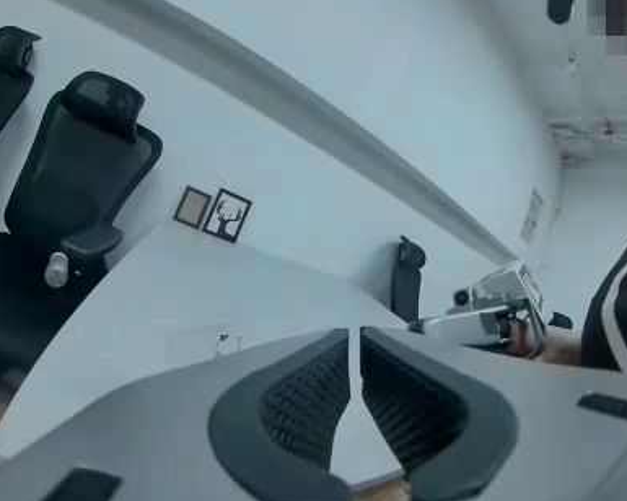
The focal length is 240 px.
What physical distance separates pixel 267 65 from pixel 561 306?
310.0cm

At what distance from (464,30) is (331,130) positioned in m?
1.160

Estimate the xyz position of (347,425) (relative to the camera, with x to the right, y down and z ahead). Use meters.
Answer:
(0.041, 0.257, 0.324)

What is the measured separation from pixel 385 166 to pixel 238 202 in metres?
0.727

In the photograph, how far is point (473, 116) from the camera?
3.756 feet

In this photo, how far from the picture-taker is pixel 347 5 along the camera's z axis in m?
0.746

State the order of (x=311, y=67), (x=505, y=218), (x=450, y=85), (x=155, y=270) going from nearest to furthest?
(x=155, y=270)
(x=311, y=67)
(x=450, y=85)
(x=505, y=218)

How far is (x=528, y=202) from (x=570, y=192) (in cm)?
101.3

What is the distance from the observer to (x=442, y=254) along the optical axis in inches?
58.60

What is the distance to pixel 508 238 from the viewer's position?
159.5 centimetres

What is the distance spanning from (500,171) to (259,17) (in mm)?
1728

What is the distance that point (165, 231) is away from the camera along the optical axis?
2.460 feet

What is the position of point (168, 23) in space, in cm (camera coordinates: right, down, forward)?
(-57.8, -79.4, 63.5)

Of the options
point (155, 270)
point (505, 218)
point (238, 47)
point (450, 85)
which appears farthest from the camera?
point (505, 218)

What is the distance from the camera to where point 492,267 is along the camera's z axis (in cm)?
180.1

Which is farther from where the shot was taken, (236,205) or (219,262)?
(236,205)

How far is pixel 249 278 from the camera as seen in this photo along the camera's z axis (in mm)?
727

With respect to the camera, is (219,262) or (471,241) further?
(471,241)

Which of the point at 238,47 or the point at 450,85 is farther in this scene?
the point at 450,85

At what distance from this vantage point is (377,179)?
116.7cm

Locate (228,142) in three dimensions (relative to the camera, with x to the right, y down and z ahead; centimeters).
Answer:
(-34.1, -41.1, 89.7)

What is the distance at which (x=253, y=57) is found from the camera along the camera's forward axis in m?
0.739

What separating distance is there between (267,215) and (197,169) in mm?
331
